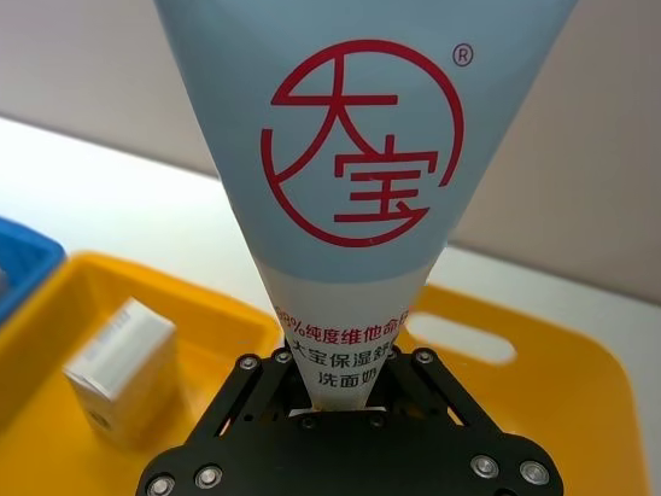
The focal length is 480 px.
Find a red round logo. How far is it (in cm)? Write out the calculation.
Location: (382, 170)
Edges: (299, 225), (421, 54)
Size in pixels = sqrt((421 - 299)**2 + (225 - 54)**2) = 210 px
Physical size ~ 3.5 cm
Depth = focal length * physical size / size in pixels = 480 * 3.5 / 210 = 8.0 cm
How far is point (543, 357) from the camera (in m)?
0.328
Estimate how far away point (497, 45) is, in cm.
7.0
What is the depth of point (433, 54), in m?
0.068
